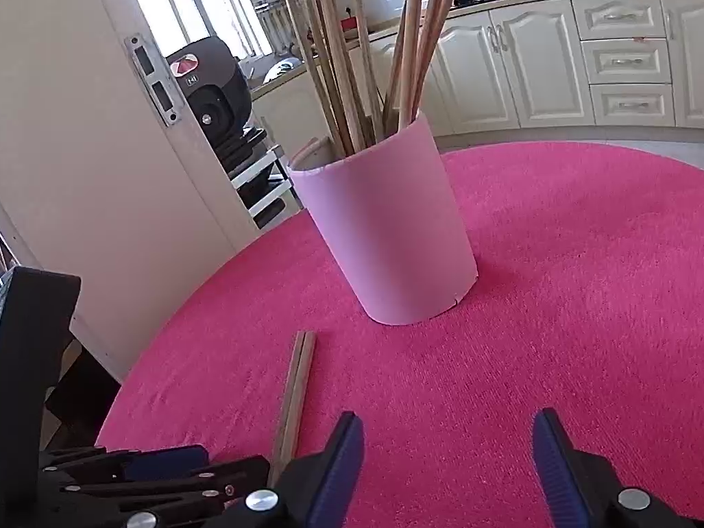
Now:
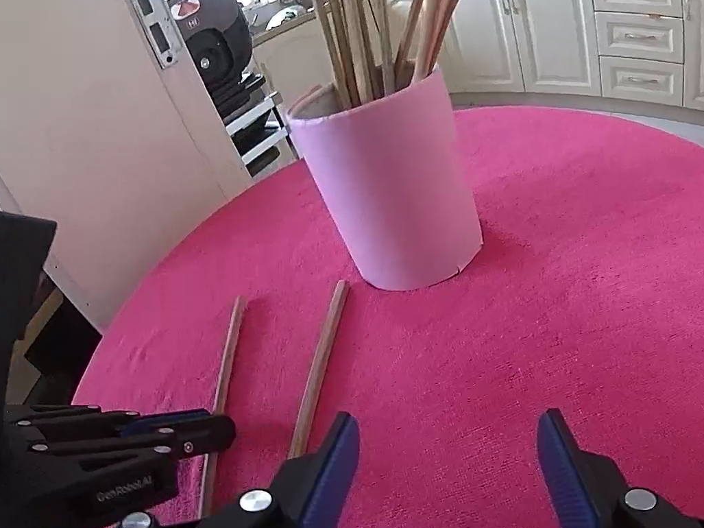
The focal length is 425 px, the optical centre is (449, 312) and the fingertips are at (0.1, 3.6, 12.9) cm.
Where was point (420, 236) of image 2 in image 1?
[417, 272]
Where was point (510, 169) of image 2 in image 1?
[503, 204]
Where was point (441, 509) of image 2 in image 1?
[449, 520]
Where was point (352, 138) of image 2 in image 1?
[348, 185]
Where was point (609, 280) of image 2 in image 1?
[598, 297]
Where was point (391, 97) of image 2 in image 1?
[380, 144]
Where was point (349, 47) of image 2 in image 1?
[340, 99]
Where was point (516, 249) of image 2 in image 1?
[510, 278]
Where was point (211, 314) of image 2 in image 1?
[226, 358]
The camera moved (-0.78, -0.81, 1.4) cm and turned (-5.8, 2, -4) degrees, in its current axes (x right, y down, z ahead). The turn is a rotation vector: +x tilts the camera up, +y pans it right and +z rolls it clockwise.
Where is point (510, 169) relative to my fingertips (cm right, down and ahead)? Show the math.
In image 1: (503, 204)
Lens distortion: too large to triangulate
Depth by eye: about 29.6 cm
Right of the camera: about 4.4 cm
Down from the camera: about -10.4 cm
Offset = (right, down, depth) - fingertips = (4.4, -10.4, 29.6) - (0.1, 3.6, 12.9) = (4.3, -14.0, 16.7) cm
If I closed now, would that point be between the fingertips? no
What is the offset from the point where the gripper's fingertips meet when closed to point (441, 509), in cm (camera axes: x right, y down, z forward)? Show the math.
In image 1: (449, 520)
Lens distortion: too large to triangulate
Depth by eye: about 15.1 cm
Right of the camera: about -0.3 cm
Down from the camera: about 7.6 cm
Offset = (right, down, depth) - fingertips = (-0.3, 7.6, 15.1) - (0.1, 3.6, 12.9) = (-0.4, 4.0, 2.2) cm
If I closed now, would that point be between the fingertips? no
